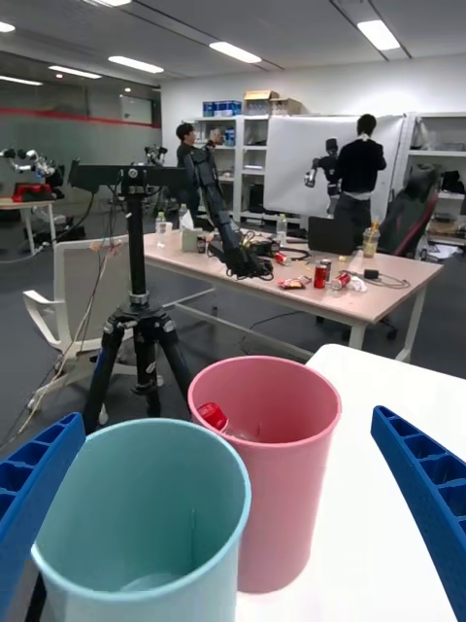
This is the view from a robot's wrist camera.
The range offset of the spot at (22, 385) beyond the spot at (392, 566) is one hundred eighty-seven centimetres.
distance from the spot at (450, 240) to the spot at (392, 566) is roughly three hundred fifty-two centimetres
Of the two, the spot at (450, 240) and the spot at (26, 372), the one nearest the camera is the spot at (26, 372).
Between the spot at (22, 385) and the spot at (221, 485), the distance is two hundred thirty-eight centimetres.
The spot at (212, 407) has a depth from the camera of forty-one centimetres.
